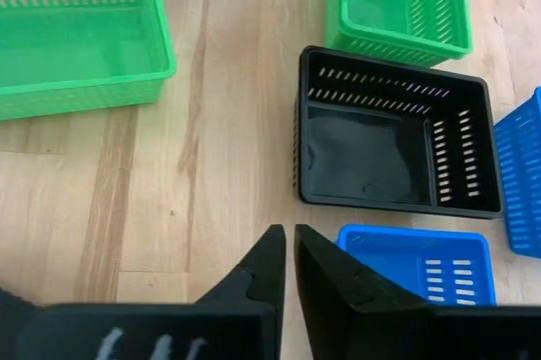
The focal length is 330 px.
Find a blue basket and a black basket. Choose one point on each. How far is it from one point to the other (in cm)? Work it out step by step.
Blue basket: pixel (537, 129), depth ~ 26.8 cm
Black basket: pixel (394, 146), depth ~ 28.5 cm
Offset in the image plane ~ 11.4 cm
Depth offset = 28.5 - 26.8 = 1.7 cm
Straight-line distance = sqrt(offset in the image plane**2 + depth offset**2) = sqrt(11.4**2 + 1.7**2) = 11.5 cm
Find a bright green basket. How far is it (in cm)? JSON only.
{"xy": [38, 56], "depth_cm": 23.9}
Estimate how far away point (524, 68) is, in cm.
35.0
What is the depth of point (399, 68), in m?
0.24
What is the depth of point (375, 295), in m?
0.06
